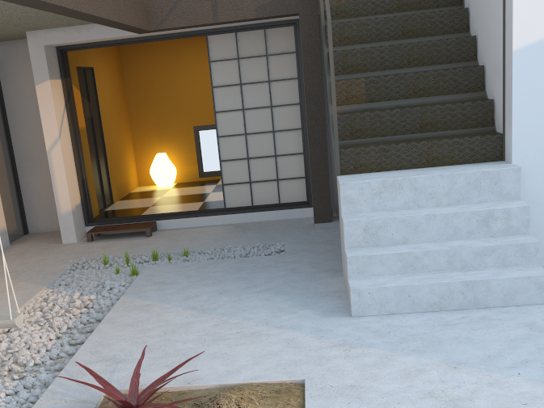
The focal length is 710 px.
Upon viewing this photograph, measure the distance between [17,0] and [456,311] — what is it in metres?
3.03

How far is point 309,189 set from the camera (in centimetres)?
779

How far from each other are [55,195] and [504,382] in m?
5.53

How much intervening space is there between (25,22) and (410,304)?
4280mm

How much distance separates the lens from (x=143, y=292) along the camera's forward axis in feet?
17.3

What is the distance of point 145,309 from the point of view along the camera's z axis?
4.84 m

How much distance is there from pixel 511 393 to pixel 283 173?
16.3ft

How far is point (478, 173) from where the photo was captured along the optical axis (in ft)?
15.5

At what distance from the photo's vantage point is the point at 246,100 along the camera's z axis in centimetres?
776

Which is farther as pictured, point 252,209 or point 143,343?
point 252,209

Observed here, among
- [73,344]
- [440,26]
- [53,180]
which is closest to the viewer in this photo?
[73,344]

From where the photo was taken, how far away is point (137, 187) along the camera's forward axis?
34.8 feet

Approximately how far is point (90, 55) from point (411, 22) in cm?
450

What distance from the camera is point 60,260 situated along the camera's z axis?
685 cm

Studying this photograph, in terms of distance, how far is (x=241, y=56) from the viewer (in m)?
7.69

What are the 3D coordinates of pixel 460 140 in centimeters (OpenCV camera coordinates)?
(129, -43, 504)

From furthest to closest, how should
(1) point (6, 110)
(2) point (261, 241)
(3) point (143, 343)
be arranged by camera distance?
(1) point (6, 110)
(2) point (261, 241)
(3) point (143, 343)

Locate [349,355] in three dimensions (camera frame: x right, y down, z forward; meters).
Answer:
(0.41, 0.80, 3.71)

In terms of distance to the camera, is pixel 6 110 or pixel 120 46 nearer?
pixel 6 110

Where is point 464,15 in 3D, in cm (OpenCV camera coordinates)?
(150, -145, 587)

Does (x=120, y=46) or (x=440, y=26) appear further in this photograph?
(x=120, y=46)

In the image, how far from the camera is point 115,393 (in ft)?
10.8

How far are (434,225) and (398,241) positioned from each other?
0.79 ft
